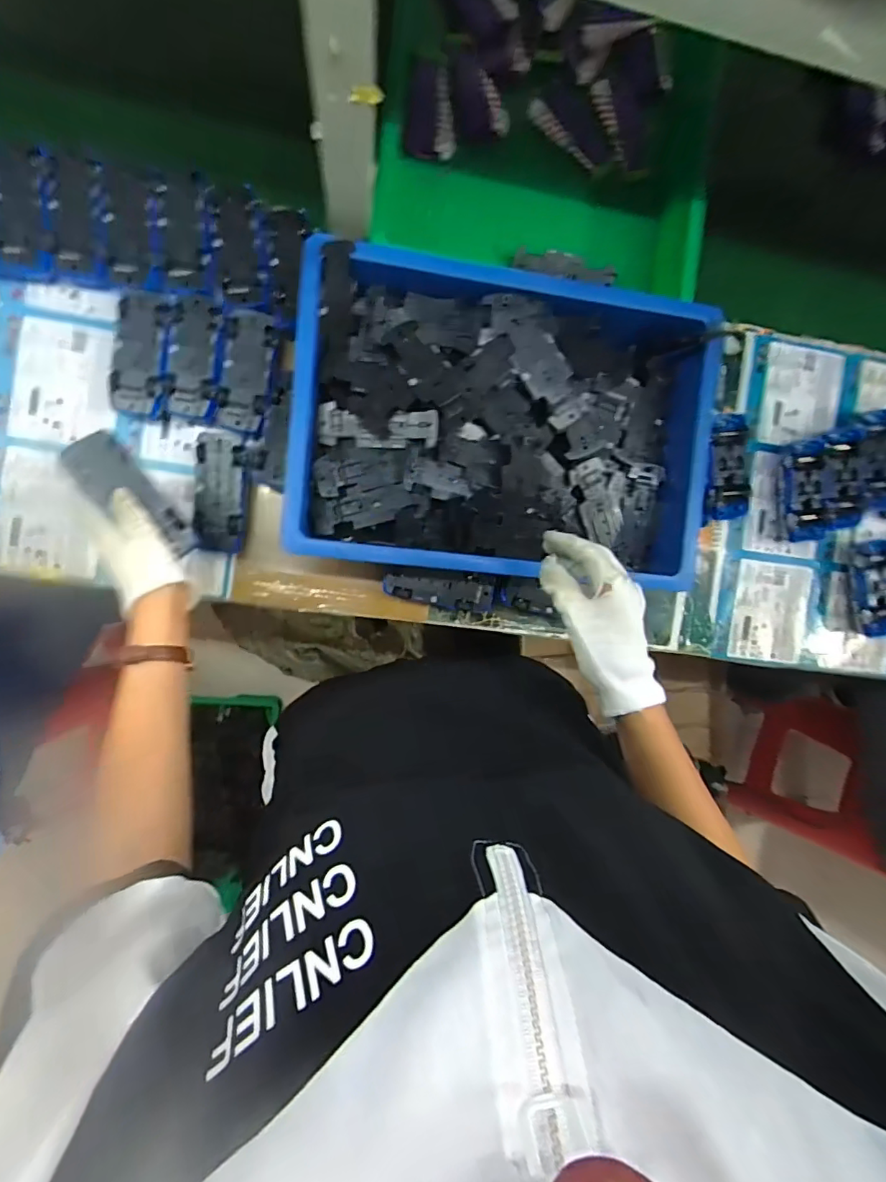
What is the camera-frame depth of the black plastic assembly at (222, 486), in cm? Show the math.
Edge pixels: (219, 431), (213, 553)
True span parallel to the image plane ~ 13.4 cm
Span in the image = sqrt((219 - 213)**2 + (553 - 431)**2) = 122 px
Focal length ~ 520 px
Depth = focal length * true span / span in the image = 520 * 13.4 / 122 = 57.1 cm
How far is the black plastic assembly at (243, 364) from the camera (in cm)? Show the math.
Edge pixels: (254, 310), (241, 434)
True span parallel to the image plane ~ 13.6 cm
Span in the image = sqrt((254 - 241)**2 + (434 - 310)**2) = 125 px
Depth = focal length * true span / span in the image = 520 * 13.6 / 125 = 56.6 cm
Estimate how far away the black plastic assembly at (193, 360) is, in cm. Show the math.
Edge pixels: (200, 296), (187, 423)
True span parallel to the image plane ~ 13.7 cm
Span in the image = sqrt((200 - 187)**2 + (423 - 296)**2) = 128 px
Depth = focal length * true span / span in the image = 520 * 13.7 / 128 = 55.7 cm
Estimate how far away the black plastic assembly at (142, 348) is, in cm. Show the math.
Edge pixels: (143, 292), (133, 418)
True span parallel to the image plane ~ 13.4 cm
Span in the image = sqrt((143 - 133)**2 + (418 - 292)**2) = 126 px
Depth = focal length * true span / span in the image = 520 * 13.4 / 126 = 55.3 cm
